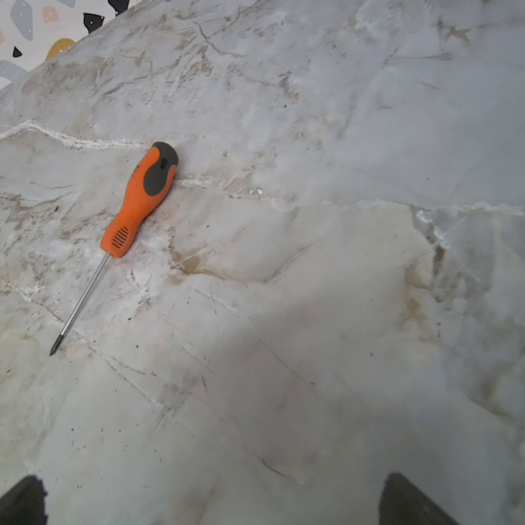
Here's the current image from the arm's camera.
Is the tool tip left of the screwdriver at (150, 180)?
No
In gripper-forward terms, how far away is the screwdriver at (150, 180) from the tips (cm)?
18.2 centimetres
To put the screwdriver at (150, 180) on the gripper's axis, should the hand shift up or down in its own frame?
Up
